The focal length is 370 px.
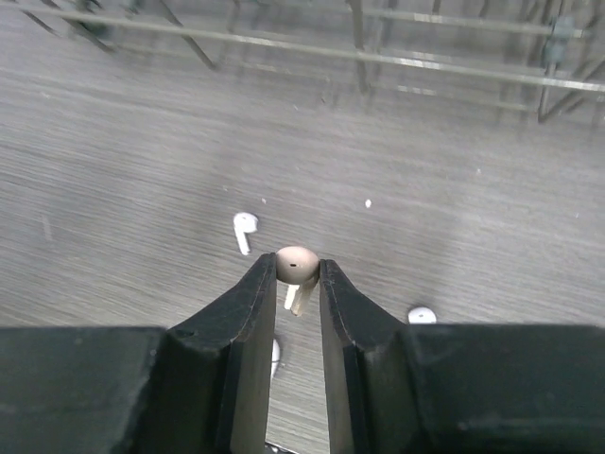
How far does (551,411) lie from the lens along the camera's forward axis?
0.029m

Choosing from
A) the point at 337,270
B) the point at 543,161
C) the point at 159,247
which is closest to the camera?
the point at 337,270

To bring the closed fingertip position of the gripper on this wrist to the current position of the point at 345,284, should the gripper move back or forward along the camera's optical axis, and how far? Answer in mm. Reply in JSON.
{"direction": "back", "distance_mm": 35}

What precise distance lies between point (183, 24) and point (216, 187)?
0.489 ft

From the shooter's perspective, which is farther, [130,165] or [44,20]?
[44,20]

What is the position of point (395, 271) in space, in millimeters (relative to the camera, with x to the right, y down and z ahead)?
(66, 33, 265)

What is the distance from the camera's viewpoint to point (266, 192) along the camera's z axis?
0.288 meters

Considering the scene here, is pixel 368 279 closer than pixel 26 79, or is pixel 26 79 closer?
pixel 368 279

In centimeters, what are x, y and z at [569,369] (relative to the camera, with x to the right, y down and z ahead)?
(2.3, 1.2, 3.1)

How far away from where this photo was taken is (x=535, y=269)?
0.248 m

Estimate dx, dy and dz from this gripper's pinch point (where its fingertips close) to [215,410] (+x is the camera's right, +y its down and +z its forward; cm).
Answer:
(-1.2, 1.2, -9.0)

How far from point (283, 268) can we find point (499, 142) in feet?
0.667

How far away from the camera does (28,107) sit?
337 millimetres

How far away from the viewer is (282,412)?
0.269 metres

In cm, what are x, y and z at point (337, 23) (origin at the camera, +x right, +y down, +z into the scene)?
(2.6, -16.1, 29.1)

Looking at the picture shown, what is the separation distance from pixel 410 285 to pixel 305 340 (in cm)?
8.6

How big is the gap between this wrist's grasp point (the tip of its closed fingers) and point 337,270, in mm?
24

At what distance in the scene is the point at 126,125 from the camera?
317mm

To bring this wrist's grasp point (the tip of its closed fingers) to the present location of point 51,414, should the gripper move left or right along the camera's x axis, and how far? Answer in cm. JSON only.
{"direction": "left", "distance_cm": 1.7}

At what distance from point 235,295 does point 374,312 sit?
0.126ft

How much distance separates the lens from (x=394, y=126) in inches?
10.87

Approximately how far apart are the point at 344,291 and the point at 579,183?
0.231 m

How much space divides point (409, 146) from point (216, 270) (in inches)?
6.87

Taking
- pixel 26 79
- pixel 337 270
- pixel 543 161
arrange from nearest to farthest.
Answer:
pixel 337 270, pixel 543 161, pixel 26 79

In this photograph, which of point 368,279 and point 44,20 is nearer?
point 368,279

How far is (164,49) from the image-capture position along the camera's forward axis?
318mm

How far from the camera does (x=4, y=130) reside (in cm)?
34.0
